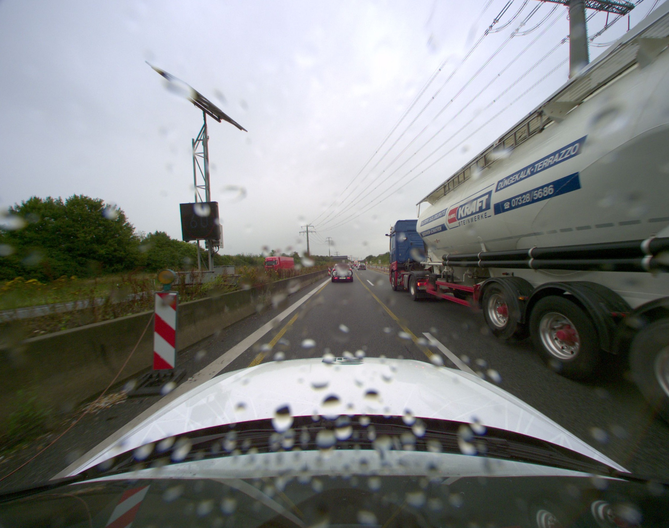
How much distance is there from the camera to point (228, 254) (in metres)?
71.0

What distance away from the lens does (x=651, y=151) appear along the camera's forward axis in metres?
2.29

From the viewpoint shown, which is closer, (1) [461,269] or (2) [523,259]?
(2) [523,259]

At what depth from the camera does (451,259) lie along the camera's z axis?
6.60 m

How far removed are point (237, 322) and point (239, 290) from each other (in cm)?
104

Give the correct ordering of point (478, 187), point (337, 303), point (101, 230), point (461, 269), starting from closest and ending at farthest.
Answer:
point (478, 187)
point (461, 269)
point (337, 303)
point (101, 230)

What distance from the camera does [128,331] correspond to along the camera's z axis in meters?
3.56

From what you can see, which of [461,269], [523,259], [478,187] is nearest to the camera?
[523,259]

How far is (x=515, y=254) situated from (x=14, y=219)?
50.7m

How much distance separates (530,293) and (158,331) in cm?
533

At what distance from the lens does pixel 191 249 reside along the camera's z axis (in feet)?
166

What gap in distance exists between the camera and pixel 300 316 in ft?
24.2

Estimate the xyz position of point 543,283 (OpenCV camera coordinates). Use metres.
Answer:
(3.19, 0.33, 3.90)

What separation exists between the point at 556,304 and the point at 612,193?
1.48m

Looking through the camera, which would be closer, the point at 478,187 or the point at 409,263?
the point at 478,187

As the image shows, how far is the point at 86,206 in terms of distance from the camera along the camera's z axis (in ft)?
113

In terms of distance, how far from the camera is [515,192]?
13.1ft

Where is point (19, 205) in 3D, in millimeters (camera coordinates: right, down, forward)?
(-39497, -6924, 30900)

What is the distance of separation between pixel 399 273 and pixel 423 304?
3957mm

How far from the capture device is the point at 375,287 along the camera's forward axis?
16.1 m

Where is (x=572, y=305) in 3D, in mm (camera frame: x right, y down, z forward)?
(2901, 524, 3117)

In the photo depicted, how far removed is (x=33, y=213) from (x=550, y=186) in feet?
166
